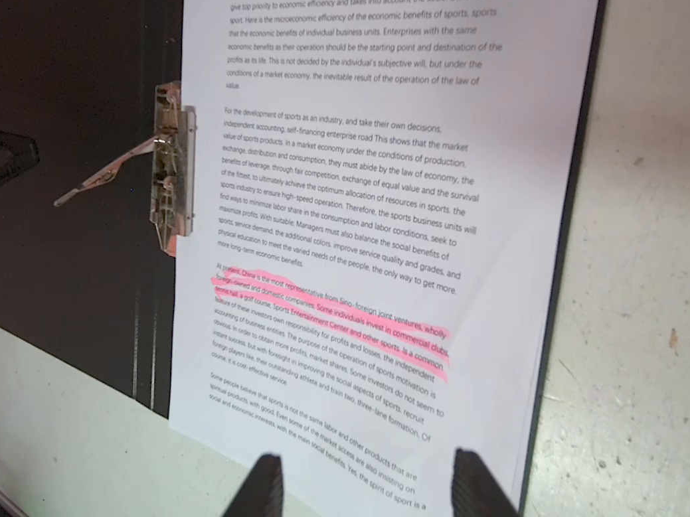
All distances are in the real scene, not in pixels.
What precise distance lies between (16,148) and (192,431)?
19.7 centimetres

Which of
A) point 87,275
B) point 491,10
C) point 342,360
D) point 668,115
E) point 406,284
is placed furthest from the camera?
point 87,275

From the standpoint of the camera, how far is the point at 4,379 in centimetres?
42.8

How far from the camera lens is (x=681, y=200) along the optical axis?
15.3 cm

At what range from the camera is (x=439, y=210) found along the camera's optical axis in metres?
0.198

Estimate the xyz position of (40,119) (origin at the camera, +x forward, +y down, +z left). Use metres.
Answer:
(0.346, -0.102, 0.233)

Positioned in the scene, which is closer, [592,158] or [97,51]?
[592,158]

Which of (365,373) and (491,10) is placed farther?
(365,373)

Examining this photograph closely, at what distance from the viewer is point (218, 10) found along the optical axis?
0.803 ft

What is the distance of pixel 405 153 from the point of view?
7.97 inches

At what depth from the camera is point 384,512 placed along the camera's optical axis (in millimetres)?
236

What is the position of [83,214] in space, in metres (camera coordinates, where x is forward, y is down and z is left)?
(0.334, -0.032, 0.191)

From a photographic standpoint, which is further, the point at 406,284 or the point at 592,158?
the point at 406,284

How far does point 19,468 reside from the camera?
435 mm

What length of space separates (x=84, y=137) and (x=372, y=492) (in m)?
0.291

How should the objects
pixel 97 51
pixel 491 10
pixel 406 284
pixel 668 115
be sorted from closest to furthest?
pixel 668 115 < pixel 491 10 < pixel 406 284 < pixel 97 51

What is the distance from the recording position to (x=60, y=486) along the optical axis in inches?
15.82

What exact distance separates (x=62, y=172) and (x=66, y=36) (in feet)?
0.302

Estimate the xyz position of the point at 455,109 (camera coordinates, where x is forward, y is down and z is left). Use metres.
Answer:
(0.188, -0.061, -0.048)

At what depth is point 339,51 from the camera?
0.212m

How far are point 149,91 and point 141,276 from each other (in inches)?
4.53

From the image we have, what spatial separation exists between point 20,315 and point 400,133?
0.374 meters

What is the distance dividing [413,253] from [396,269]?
12 mm
